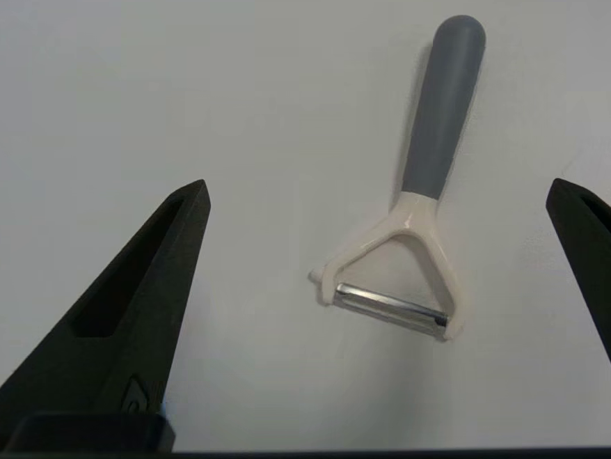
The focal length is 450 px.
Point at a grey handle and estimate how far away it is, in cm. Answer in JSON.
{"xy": [459, 38], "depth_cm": 20.1}
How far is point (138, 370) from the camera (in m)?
0.077
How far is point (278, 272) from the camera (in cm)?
22.4
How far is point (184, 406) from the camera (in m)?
0.223
